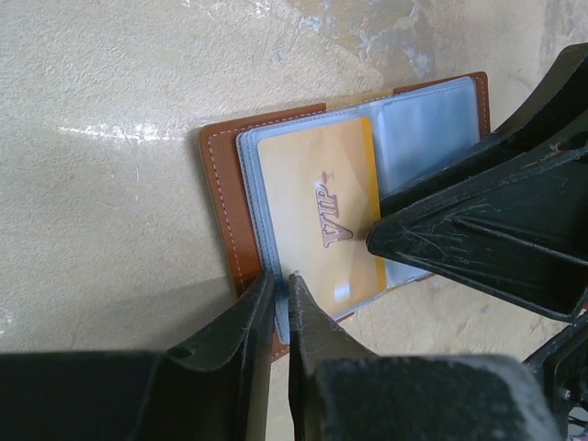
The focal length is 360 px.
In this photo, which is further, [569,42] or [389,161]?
[569,42]

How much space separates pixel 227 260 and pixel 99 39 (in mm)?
86

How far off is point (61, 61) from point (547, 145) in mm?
162

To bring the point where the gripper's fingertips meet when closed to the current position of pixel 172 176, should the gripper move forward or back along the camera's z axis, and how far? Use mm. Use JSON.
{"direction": "back", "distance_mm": 21}

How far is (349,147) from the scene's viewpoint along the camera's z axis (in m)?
0.158

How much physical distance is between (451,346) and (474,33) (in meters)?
0.202

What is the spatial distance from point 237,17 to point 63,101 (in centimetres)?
6.8

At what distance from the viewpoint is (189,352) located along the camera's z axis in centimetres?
7.3

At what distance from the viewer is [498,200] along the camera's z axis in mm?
133

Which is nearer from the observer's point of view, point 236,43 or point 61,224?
point 61,224

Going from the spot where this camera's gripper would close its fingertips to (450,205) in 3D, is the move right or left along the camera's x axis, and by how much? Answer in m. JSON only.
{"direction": "right", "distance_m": 0.067}

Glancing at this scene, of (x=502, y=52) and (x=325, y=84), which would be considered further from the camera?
(x=502, y=52)

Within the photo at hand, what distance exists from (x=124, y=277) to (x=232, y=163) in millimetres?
56

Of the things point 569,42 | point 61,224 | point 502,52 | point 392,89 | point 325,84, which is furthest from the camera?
point 569,42

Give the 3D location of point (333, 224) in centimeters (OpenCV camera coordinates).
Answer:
(1.5, 0.0, 15.8)

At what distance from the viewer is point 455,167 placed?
0.535ft

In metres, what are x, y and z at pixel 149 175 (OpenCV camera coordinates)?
(-0.052, -0.017, 0.123)

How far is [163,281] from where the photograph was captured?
0.428 ft

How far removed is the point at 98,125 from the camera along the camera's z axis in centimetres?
11.3

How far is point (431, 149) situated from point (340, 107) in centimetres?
5.9

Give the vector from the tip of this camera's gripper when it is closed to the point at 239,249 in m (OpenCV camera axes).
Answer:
(-0.016, -0.014, -0.006)

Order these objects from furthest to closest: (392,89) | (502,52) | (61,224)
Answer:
(502,52) → (392,89) → (61,224)

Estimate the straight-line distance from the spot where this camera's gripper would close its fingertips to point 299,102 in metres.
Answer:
0.077

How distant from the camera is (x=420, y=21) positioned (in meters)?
0.188

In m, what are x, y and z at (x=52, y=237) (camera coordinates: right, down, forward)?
(-0.077, 0.004, 0.110)

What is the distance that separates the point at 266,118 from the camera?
0.143 metres

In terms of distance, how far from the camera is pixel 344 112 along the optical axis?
6.13 inches
